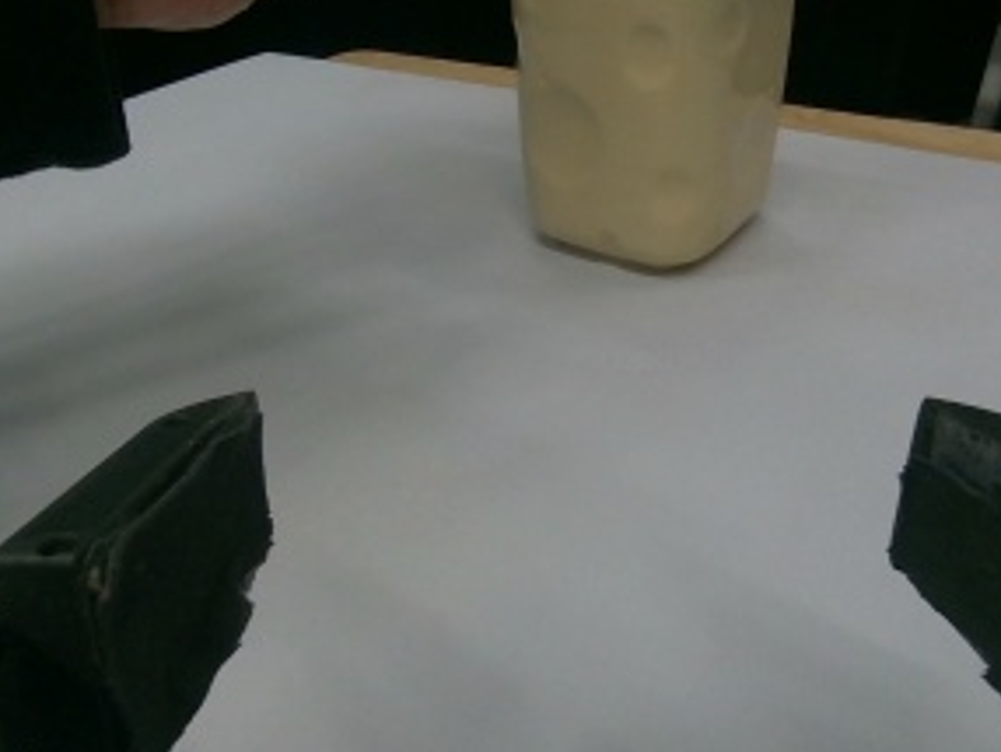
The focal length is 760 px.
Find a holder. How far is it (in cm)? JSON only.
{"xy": [652, 117], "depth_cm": 25.5}
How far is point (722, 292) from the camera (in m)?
0.28
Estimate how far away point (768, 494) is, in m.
0.20
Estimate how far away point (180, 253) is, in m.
0.35
